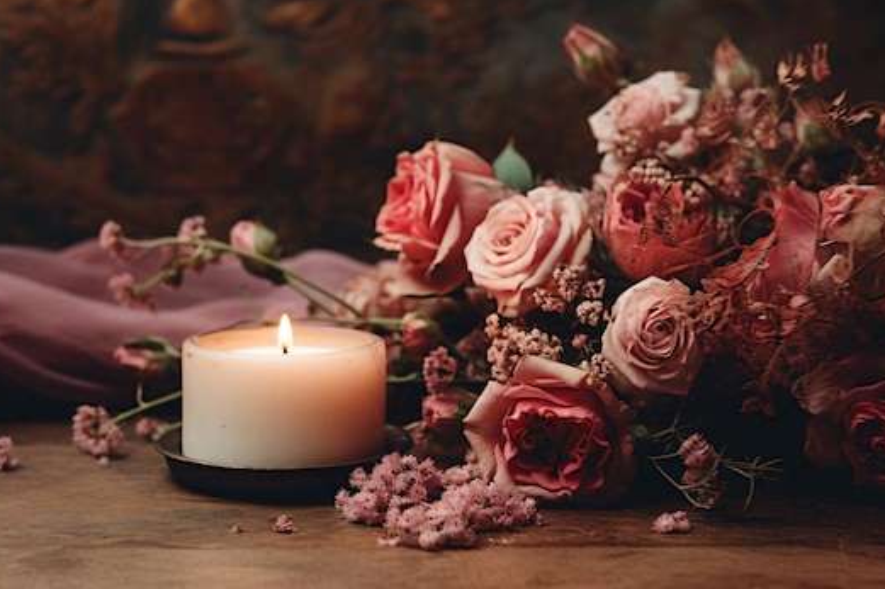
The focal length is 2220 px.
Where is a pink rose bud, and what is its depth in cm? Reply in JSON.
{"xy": [593, 56], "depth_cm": 92.6}
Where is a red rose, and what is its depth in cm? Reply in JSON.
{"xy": [552, 433], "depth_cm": 80.4}
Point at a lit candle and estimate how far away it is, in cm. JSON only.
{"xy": [284, 398], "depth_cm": 80.1}
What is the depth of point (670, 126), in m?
0.878
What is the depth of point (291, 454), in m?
0.805
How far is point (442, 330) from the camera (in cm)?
89.4
